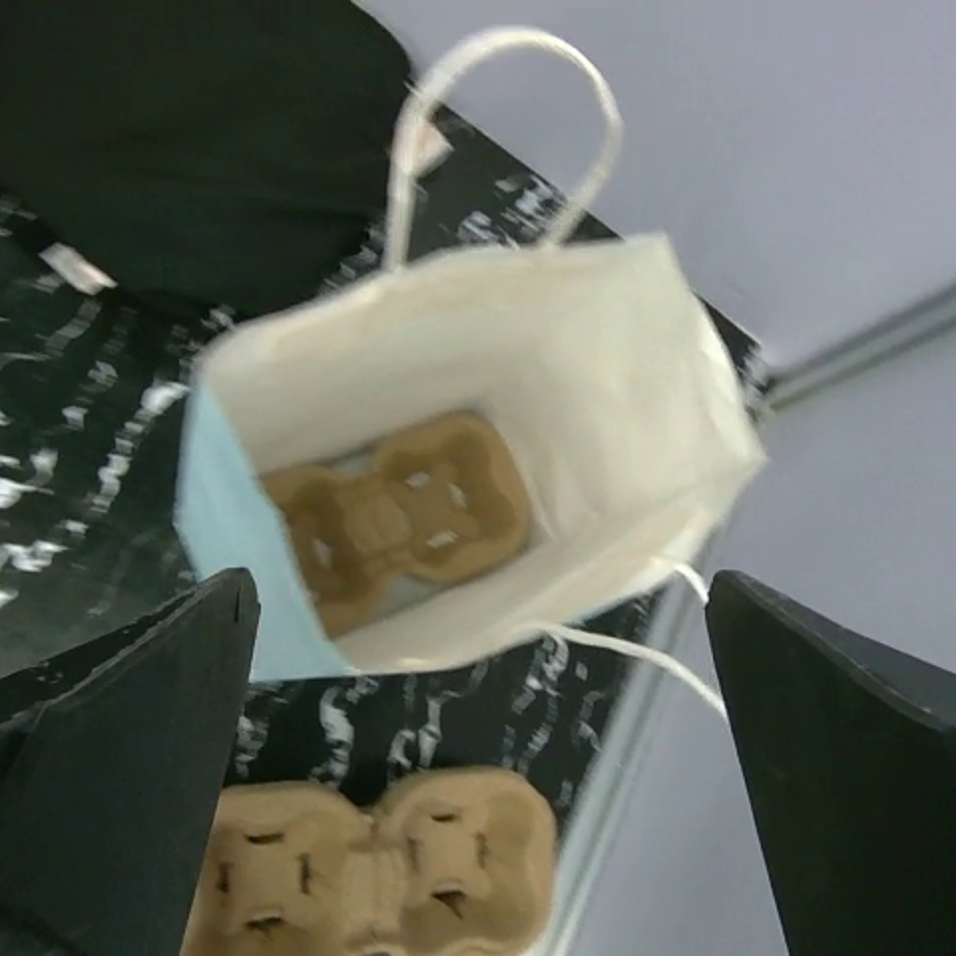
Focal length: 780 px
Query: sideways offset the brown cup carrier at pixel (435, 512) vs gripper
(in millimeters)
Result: left 35 mm
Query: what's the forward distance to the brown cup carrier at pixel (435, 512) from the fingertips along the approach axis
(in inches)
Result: 10.0 in
